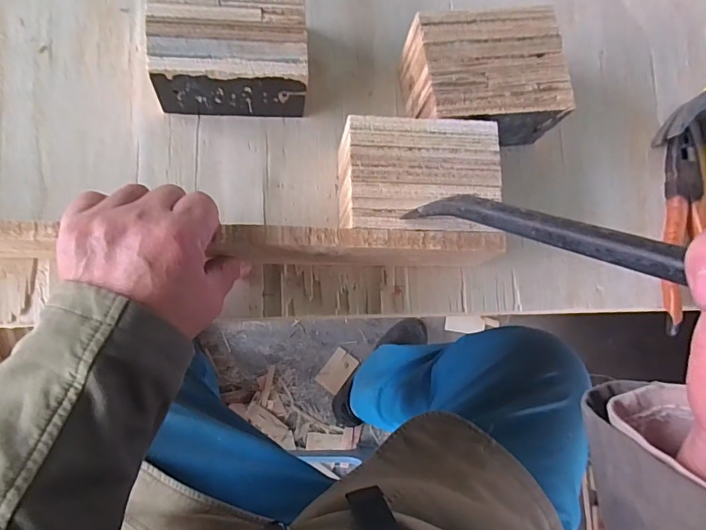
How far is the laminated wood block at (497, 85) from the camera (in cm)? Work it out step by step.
Opposite edges: (399, 76), (570, 76)
Physical size ≈ 14.9 cm
Size in the image = 570 - 399 = 171 px
Focal length ≈ 470 px
Depth = focal length × physical size / size in the image = 470 × 14.9 / 171 = 41.0 cm
